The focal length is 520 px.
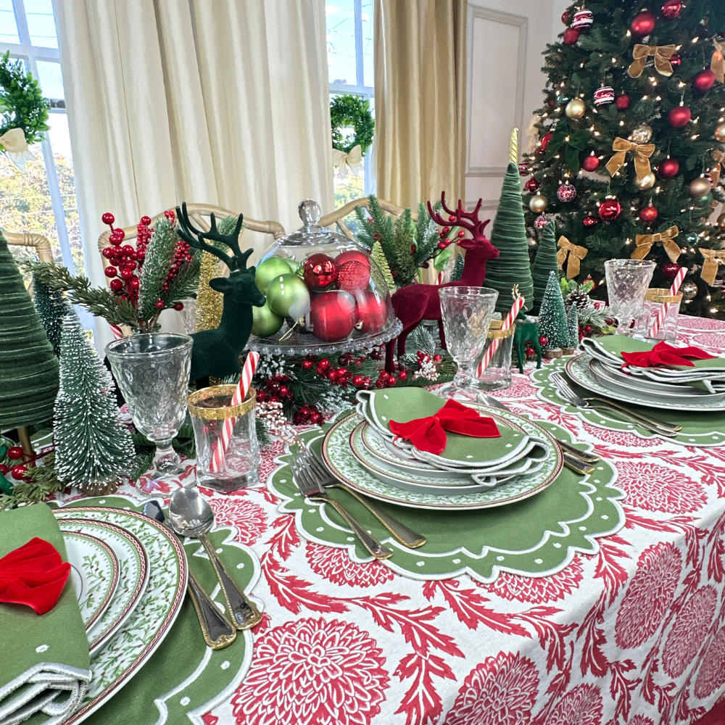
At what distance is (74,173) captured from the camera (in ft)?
7.55

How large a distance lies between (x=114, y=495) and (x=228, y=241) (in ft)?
1.28

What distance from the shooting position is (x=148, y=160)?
2.39m

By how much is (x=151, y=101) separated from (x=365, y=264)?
194 cm

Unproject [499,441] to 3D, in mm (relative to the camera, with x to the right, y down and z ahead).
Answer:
(169, 97, 635)

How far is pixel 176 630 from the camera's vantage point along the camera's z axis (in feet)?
1.39

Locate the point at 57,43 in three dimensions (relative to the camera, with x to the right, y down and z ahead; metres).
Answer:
(-1.31, -1.37, 2.23)

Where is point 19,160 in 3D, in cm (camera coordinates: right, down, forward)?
(-141, -83, 212)

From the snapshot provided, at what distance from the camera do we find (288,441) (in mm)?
760

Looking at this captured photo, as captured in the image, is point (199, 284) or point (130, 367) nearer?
point (130, 367)

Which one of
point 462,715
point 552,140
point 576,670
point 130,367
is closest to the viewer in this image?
point 462,715

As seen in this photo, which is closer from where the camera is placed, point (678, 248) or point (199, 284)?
point (199, 284)

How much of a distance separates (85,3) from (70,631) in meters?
2.65

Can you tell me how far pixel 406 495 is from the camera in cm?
58

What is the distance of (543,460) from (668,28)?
265 centimetres

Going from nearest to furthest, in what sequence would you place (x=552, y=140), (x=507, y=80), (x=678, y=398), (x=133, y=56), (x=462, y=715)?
(x=462, y=715) < (x=678, y=398) < (x=133, y=56) < (x=552, y=140) < (x=507, y=80)

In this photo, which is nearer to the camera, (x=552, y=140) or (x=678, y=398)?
(x=678, y=398)

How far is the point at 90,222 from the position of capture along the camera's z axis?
7.74 ft

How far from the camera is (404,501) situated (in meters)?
0.57

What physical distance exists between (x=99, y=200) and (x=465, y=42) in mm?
2510

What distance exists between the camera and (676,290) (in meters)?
1.15

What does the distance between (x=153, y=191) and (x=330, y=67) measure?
1490mm

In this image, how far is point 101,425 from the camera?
66cm
